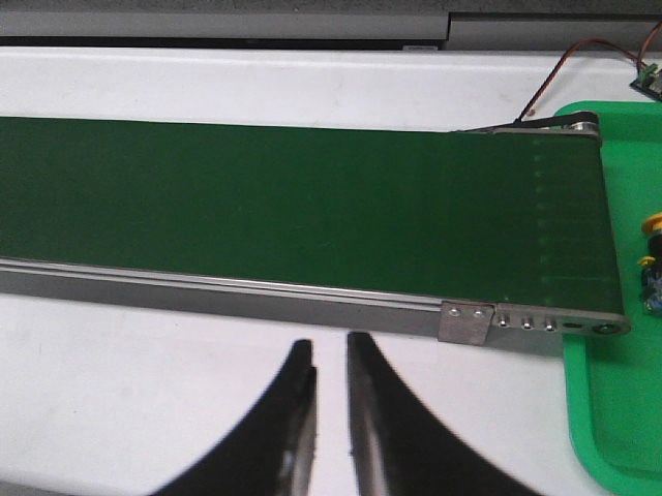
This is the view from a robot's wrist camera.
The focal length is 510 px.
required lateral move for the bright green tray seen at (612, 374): right
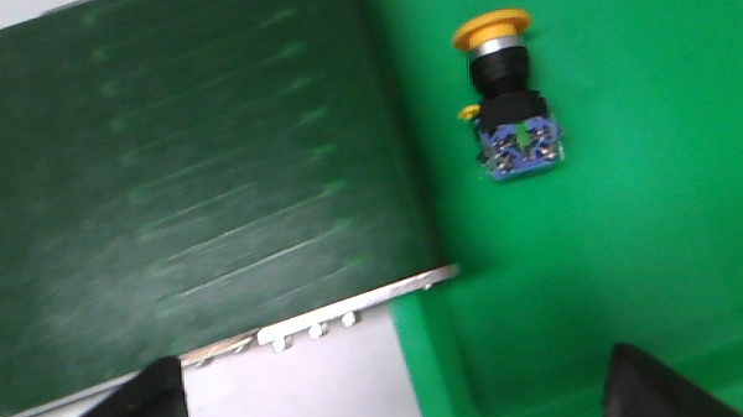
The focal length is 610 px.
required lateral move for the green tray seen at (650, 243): right
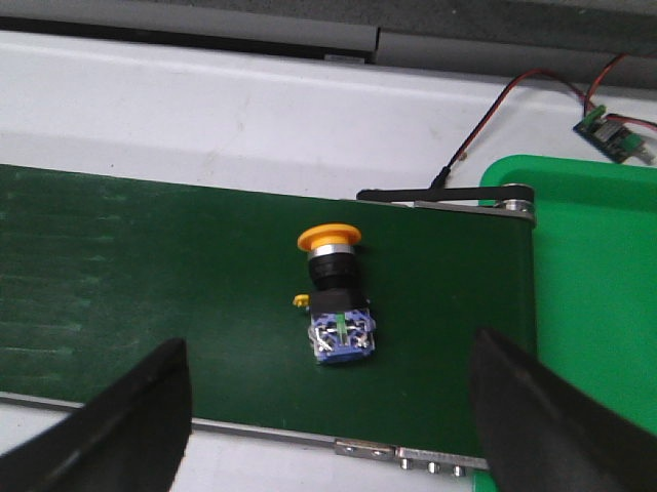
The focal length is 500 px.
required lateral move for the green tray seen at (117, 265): left
